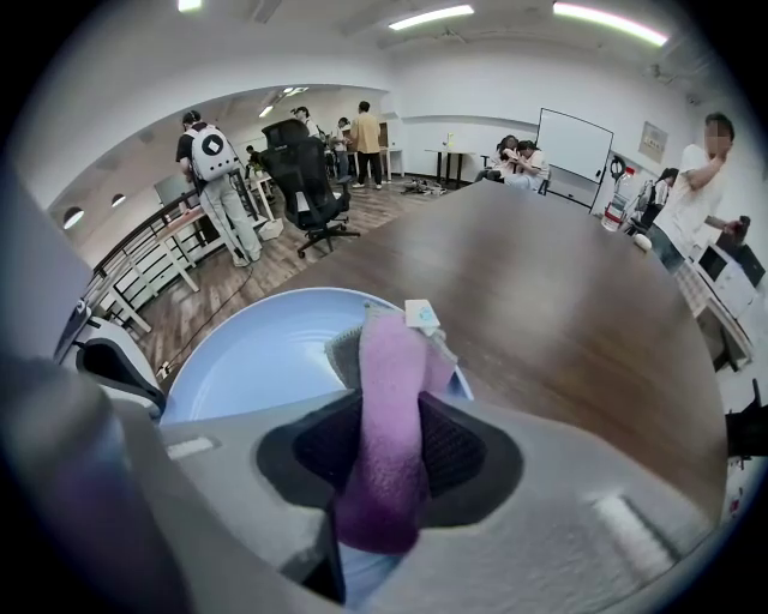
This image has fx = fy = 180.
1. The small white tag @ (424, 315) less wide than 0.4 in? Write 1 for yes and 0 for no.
0
